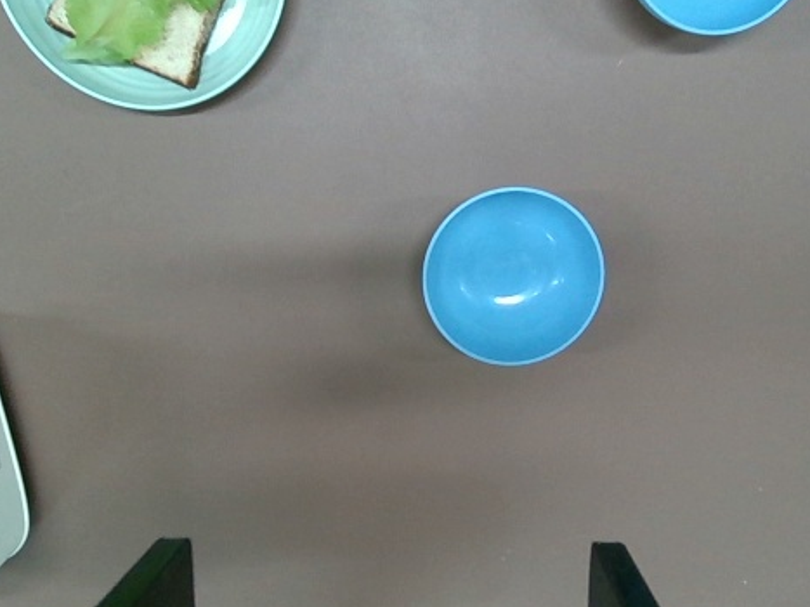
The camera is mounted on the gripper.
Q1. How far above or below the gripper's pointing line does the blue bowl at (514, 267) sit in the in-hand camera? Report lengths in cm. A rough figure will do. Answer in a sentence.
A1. Shift 6 centimetres up to line up.

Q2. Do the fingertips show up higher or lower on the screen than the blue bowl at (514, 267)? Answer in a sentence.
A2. In the frame, the fingertips appear lower than the blue bowl at (514, 267).

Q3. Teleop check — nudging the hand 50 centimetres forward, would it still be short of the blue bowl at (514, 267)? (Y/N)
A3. N

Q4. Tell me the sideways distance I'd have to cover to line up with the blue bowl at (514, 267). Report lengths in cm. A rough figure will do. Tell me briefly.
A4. About 7 centimetres right.

